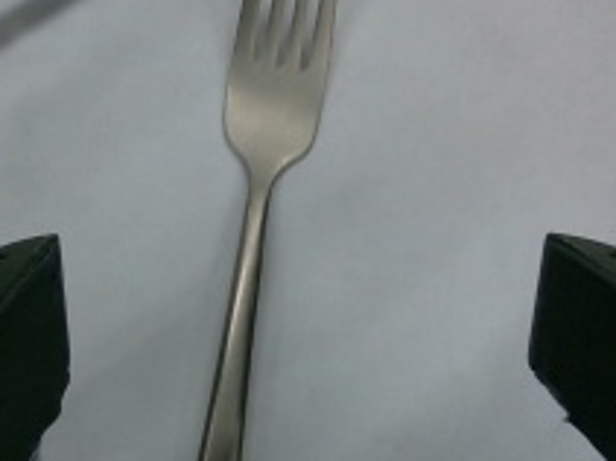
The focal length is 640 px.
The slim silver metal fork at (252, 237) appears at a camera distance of 0.149 m.
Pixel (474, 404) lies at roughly 0.148 m from the camera.
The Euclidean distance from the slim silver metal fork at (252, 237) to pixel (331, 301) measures 0.024 m.
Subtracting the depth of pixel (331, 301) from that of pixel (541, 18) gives 0.022 m.
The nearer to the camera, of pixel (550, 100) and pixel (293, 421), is pixel (293, 421).
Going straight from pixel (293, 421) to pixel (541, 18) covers 0.121 m.
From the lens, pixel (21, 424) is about 0.078 m away.
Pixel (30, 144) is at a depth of 0.147 m.
